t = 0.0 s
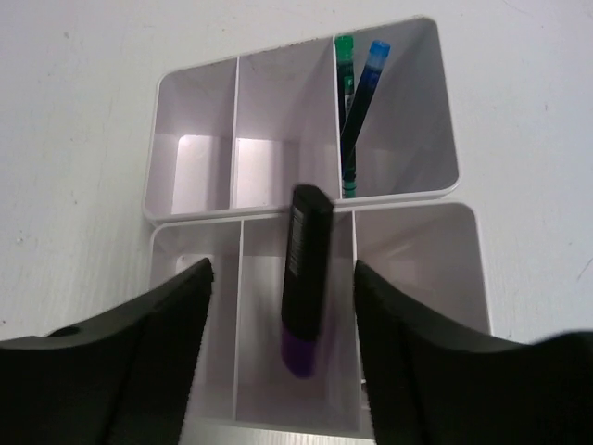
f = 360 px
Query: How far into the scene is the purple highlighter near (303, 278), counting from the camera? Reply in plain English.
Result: The range from the camera to the purple highlighter near (303, 278) is 150 mm.
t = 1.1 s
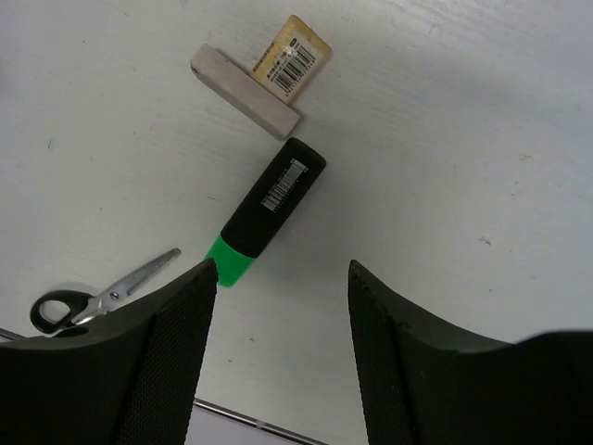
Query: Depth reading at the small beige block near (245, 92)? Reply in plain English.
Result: The small beige block near (245, 92) lies at roughly 167 mm from the camera.
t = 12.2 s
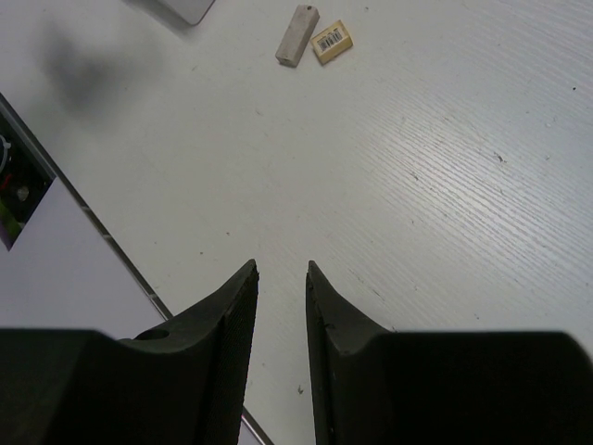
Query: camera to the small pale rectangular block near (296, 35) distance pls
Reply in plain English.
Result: Measured from the camera, the small pale rectangular block near (296, 35) is 336 mm away.
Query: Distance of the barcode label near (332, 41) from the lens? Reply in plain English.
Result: The distance between the lens and the barcode label near (332, 41) is 320 mm.
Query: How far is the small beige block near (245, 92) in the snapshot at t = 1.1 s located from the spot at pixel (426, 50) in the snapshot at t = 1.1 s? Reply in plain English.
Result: The small beige block near (245, 92) in the snapshot at t = 1.1 s and the spot at pixel (426, 50) in the snapshot at t = 1.1 s are 85 mm apart.
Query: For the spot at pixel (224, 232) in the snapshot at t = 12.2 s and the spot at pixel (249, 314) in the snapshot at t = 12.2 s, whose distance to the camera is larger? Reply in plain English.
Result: Between the spot at pixel (249, 314) in the snapshot at t = 12.2 s and the spot at pixel (224, 232) in the snapshot at t = 12.2 s, the one that lies farther from the camera is the spot at pixel (224, 232) in the snapshot at t = 12.2 s.
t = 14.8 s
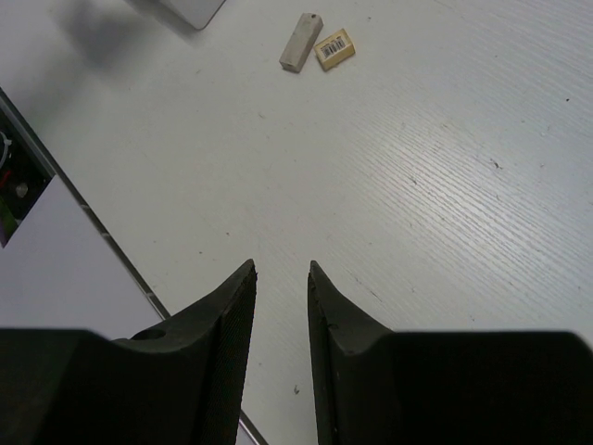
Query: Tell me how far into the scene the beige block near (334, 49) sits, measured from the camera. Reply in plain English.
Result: The depth of the beige block near (334, 49) is 329 mm.
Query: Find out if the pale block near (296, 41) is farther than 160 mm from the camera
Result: Yes.
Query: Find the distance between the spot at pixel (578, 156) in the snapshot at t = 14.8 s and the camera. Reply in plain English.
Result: The spot at pixel (578, 156) in the snapshot at t = 14.8 s lies at roughly 259 mm from the camera.
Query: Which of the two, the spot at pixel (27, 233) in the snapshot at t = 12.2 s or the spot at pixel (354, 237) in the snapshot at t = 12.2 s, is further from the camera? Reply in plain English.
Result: Between the spot at pixel (27, 233) in the snapshot at t = 12.2 s and the spot at pixel (354, 237) in the snapshot at t = 12.2 s, the one lying at greater depth is the spot at pixel (27, 233) in the snapshot at t = 12.2 s.
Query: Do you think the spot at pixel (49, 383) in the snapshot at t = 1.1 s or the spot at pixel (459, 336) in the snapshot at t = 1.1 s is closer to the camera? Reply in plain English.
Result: Of the spot at pixel (49, 383) in the snapshot at t = 1.1 s and the spot at pixel (459, 336) in the snapshot at t = 1.1 s, the camera is closer to the spot at pixel (49, 383) in the snapshot at t = 1.1 s.
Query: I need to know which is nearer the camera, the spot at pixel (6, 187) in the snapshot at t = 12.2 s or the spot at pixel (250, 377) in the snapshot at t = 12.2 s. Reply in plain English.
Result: Between the spot at pixel (6, 187) in the snapshot at t = 12.2 s and the spot at pixel (250, 377) in the snapshot at t = 12.2 s, the lens is nearest to the spot at pixel (250, 377) in the snapshot at t = 12.2 s.
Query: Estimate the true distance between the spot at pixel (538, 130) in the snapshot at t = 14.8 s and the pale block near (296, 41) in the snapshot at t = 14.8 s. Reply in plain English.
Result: The vector from the spot at pixel (538, 130) in the snapshot at t = 14.8 s to the pale block near (296, 41) in the snapshot at t = 14.8 s has a length of 224 mm.
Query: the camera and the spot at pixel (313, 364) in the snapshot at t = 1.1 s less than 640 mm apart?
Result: Yes.
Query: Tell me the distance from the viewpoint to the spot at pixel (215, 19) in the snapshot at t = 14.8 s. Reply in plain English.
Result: The spot at pixel (215, 19) in the snapshot at t = 14.8 s has a depth from the camera of 404 mm.
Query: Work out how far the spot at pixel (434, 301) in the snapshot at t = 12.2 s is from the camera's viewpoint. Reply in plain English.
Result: From where the picture was taken, the spot at pixel (434, 301) in the snapshot at t = 12.2 s is about 274 mm away.
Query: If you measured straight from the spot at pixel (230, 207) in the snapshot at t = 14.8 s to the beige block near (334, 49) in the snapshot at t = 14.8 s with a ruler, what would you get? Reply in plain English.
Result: Measured in 3D, the distance from the spot at pixel (230, 207) in the snapshot at t = 14.8 s to the beige block near (334, 49) in the snapshot at t = 14.8 s is 177 mm.
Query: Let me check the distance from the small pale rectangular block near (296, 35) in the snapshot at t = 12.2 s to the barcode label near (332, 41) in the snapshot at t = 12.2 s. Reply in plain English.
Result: The barcode label near (332, 41) in the snapshot at t = 12.2 s lies at a distance from the small pale rectangular block near (296, 35) in the snapshot at t = 12.2 s of about 38 mm.
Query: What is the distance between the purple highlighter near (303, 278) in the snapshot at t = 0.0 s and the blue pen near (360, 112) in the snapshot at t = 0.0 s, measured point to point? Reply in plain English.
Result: The real-world distance between the purple highlighter near (303, 278) in the snapshot at t = 0.0 s and the blue pen near (360, 112) in the snapshot at t = 0.0 s is approximately 105 mm.
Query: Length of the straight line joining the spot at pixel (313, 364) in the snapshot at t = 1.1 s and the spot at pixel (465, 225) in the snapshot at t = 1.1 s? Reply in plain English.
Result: As the crow flies, the spot at pixel (313, 364) in the snapshot at t = 1.1 s to the spot at pixel (465, 225) in the snapshot at t = 1.1 s is 158 mm.
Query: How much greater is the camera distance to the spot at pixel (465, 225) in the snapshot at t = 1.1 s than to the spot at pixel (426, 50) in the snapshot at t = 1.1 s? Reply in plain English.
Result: The distance from the camera to the spot at pixel (465, 225) in the snapshot at t = 1.1 s exceeds that to the spot at pixel (426, 50) in the snapshot at t = 1.1 s by 41 mm.
